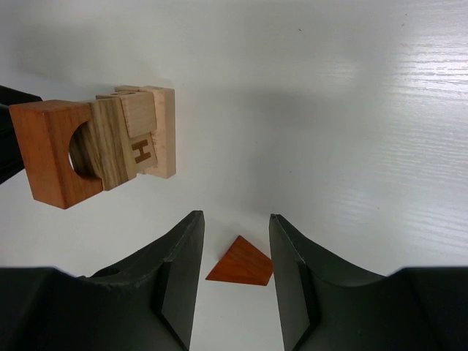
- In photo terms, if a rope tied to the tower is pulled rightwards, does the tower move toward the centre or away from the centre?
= toward the centre
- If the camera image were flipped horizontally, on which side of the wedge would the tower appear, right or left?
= right
